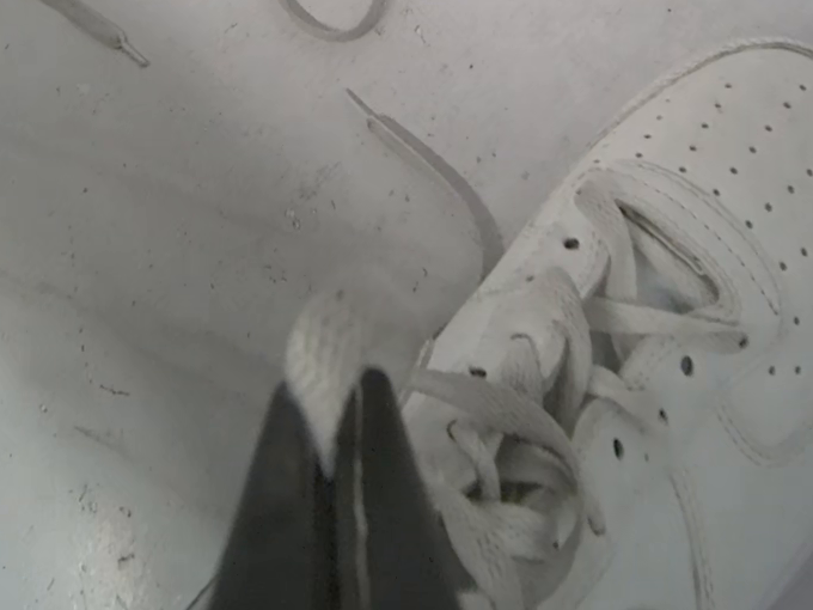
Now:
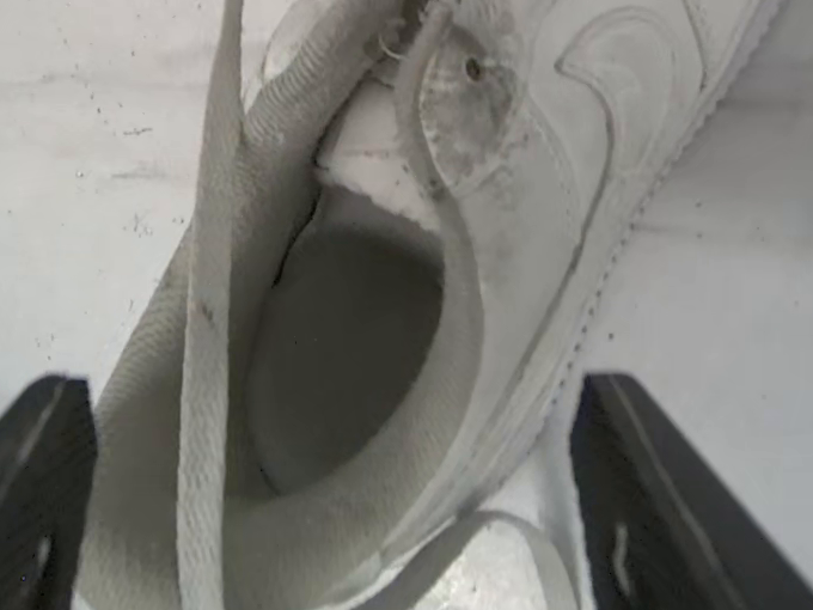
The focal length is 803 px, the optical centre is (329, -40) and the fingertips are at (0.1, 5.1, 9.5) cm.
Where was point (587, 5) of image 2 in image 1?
[607, 603]
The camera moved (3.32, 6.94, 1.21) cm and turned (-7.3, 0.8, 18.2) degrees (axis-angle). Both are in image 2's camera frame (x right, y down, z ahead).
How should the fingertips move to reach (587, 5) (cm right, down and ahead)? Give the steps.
In image 1: (607, 603)
Lens distortion: small, but non-square pixels can throw off triangulation
Estimated depth ≈ 16.6 cm
Right of the camera = (x − centre x) × depth ÷ focal length = (587 − 329) × 16.6 ÷ 803 = 5.3 cm
Down from the camera = (y − centre y) × depth ÷ focal length = (5 − (-40)) × 16.6 ÷ 803 = 0.9 cm
Offset = (right, down, depth) − fingertips = (5.3, 0.9, 16.6) − (0.1, 5.1, 9.5) = (5.2, -4.2, 7.1) cm
Between the fingers? no
